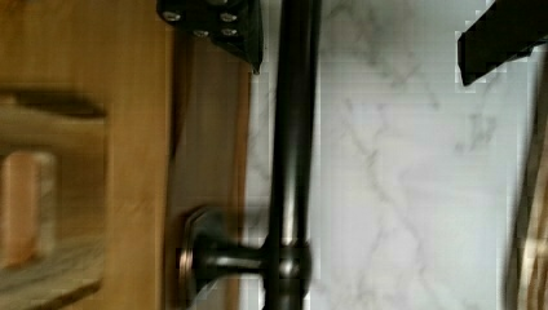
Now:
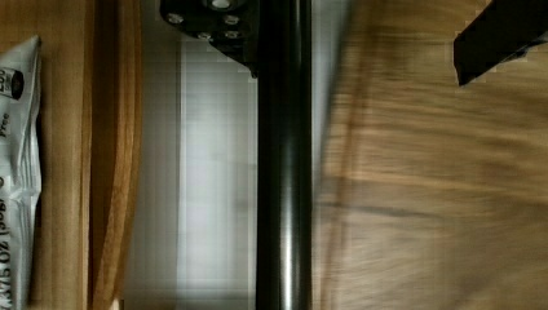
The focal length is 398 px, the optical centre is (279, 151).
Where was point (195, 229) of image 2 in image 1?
[418, 166]
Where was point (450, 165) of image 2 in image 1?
out of view
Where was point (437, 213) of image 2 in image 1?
out of view
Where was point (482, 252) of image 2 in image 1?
out of view
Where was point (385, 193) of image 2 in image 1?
out of view
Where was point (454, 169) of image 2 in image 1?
out of view
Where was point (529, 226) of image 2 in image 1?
out of view
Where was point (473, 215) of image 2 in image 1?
out of view
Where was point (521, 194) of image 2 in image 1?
out of view
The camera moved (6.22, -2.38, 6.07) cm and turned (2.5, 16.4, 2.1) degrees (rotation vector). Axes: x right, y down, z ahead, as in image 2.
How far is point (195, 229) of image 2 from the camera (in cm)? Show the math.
Match in image 1: (418, 166)
Lens distortion: small
Corrected for the turn = (418, 166) rotated by (-2.5, -16.4, -2.1) degrees = (300, 179)
Parallax in x = 300 − 195 = 105 px
Pixels from centre = 300 − 279 = 21 px
Depth = (focal length × move right − pixels from centre × move ahead) / parallax = (398 × 6.22 − 21 × 6.07) / 105 = (2475.56 − 127.47) / 105 = 2348.09 / 105 = 22.4 cm
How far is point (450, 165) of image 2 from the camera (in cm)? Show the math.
Match in image 1: out of view, so can't triangulate
Depth ≈ 22.7 cm
